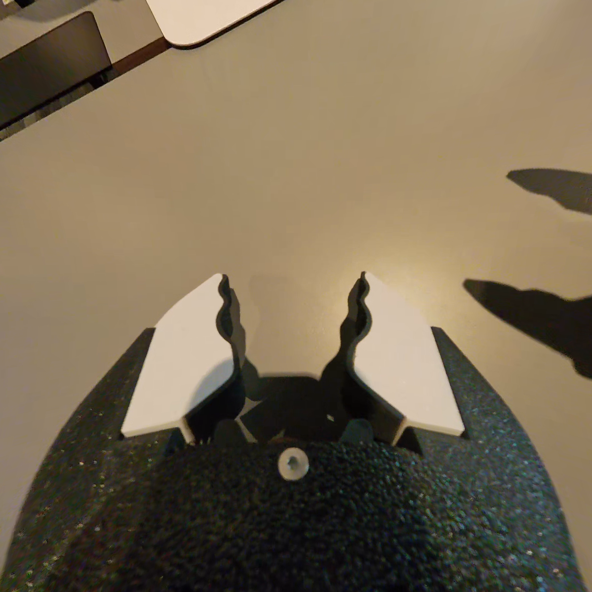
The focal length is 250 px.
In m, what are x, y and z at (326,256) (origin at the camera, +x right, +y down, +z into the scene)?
(0.019, -0.025, 0.153)

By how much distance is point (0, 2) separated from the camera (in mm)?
1846

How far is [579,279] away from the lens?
128 millimetres

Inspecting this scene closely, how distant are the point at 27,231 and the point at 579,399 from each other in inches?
14.48

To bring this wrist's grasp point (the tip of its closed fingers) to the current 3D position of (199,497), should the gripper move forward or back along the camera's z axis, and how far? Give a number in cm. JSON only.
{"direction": "back", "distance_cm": 9.9}

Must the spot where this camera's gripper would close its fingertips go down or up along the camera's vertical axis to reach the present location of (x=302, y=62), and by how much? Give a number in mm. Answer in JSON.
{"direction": "up", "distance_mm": 172}

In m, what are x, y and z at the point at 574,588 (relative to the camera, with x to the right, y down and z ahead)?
(0.046, 0.048, 0.041)

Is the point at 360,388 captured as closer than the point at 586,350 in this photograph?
Yes

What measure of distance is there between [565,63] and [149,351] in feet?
0.935

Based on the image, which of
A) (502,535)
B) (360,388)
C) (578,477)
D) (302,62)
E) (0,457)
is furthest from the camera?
(302,62)

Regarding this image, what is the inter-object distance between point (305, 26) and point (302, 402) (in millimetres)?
285

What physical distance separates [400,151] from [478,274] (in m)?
0.092

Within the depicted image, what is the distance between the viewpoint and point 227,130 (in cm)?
18.9

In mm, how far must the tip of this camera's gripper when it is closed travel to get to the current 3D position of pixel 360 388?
84

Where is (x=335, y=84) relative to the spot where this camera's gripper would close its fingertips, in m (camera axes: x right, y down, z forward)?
(0.029, -0.146, 0.039)

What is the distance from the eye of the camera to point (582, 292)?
12.7 centimetres

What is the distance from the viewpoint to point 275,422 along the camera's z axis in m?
0.135

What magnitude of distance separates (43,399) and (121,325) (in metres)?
0.067

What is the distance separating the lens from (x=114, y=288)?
0.172 meters

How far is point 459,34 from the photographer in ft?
0.577

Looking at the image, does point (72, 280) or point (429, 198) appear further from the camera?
point (72, 280)

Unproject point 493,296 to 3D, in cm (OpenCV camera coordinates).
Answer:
(10.6, 0.0, 13.3)

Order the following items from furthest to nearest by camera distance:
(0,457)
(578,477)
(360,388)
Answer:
(0,457) > (578,477) > (360,388)

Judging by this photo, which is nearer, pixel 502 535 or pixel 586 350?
pixel 502 535

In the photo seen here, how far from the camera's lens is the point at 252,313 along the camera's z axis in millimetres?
152

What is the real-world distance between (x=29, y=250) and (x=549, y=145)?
0.362 m

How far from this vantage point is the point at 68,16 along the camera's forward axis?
25.7 cm
